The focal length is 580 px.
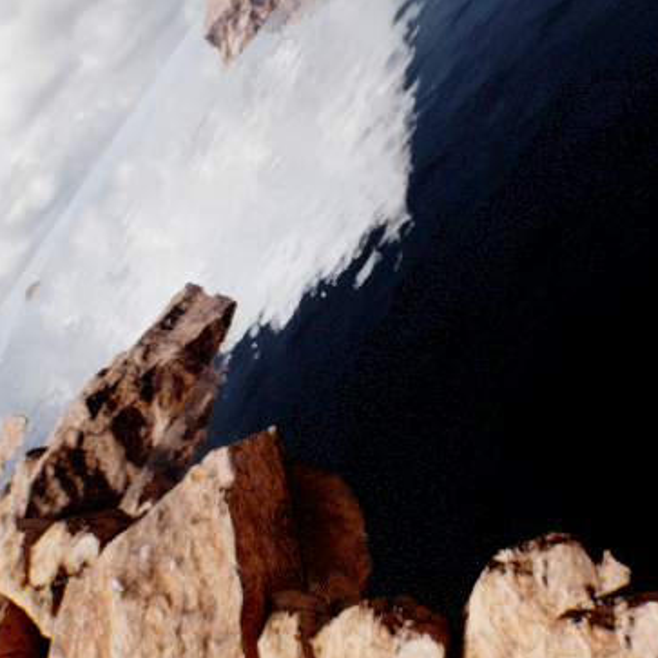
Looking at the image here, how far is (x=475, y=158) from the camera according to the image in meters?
51.9

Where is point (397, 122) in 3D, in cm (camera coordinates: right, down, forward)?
(846, -2530, 6833)

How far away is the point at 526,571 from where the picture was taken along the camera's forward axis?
28874 mm

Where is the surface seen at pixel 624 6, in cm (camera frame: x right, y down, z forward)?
(2479, -2712, 4540)

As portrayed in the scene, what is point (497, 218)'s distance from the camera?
1790 inches

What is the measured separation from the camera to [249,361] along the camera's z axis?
68118mm

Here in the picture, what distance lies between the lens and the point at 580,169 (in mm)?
40716

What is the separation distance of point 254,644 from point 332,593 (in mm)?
6311

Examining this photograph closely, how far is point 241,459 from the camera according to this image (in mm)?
45071

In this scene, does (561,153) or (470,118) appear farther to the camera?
(470,118)

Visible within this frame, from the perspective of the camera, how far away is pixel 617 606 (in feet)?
80.0

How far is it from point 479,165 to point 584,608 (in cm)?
3688

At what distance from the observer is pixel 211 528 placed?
43.5 meters

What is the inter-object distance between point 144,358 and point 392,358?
4261 cm

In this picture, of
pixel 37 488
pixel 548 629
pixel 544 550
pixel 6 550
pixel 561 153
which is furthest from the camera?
pixel 37 488

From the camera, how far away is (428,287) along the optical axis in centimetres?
4832

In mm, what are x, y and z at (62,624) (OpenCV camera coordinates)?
(-22896, 25273, 53703)

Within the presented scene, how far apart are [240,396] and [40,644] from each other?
1251 inches

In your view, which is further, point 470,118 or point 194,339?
point 194,339

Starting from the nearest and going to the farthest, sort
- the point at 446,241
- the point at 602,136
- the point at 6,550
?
1. the point at 602,136
2. the point at 446,241
3. the point at 6,550

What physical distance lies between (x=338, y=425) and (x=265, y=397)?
1398 cm

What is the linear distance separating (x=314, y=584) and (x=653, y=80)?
43.3 metres
